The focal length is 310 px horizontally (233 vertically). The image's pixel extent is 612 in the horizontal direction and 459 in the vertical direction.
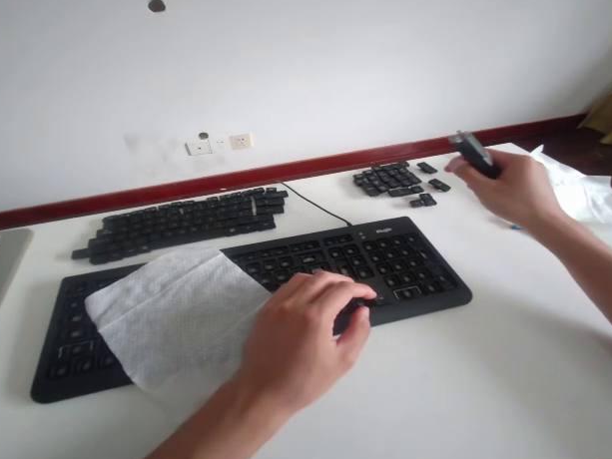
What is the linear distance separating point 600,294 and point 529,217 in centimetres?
10.3

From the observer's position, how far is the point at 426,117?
4.291ft

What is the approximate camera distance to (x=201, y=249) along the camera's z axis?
38.1cm

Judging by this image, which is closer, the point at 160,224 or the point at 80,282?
the point at 80,282

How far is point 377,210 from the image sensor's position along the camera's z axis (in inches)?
17.58

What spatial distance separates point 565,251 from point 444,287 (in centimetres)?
12.0

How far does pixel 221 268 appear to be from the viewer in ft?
1.183

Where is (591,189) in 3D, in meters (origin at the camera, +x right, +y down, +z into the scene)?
(0.432, -0.082, 0.487)

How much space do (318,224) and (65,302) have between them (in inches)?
12.17

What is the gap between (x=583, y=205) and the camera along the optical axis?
1.518 ft

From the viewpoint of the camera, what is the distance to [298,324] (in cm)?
26.4

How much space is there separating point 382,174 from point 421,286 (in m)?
0.241

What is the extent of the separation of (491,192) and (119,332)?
1.368ft

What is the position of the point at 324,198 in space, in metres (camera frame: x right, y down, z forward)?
(0.028, -0.062, 0.461)

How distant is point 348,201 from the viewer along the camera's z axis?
0.457 meters

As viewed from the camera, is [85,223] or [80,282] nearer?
[80,282]

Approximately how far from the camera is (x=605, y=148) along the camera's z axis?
1808 millimetres

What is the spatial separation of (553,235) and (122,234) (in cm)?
48.8

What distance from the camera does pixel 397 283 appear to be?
1.189ft

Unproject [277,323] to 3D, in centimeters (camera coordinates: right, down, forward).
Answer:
(-2.4, 10.0, 27.3)
